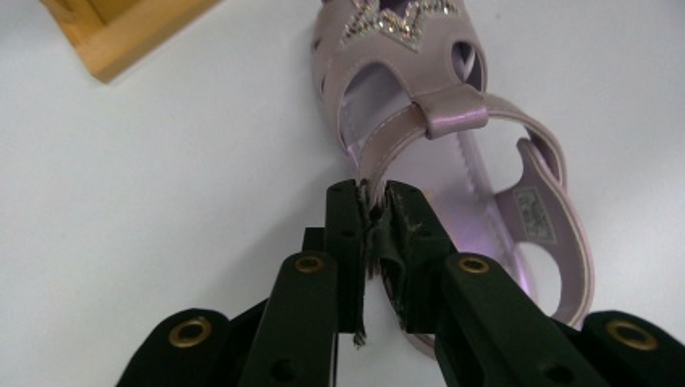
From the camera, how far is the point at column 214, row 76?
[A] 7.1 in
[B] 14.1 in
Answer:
[A] 7.1 in
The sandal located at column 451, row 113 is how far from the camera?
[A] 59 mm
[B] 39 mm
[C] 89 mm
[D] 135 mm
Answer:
[C] 89 mm
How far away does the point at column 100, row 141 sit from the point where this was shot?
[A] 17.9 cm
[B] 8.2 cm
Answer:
[A] 17.9 cm
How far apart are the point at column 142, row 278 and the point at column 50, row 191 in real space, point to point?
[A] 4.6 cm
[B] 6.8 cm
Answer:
[B] 6.8 cm
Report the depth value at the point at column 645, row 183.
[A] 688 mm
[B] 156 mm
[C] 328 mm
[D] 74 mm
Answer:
[B] 156 mm
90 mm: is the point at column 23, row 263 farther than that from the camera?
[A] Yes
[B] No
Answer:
[A] Yes
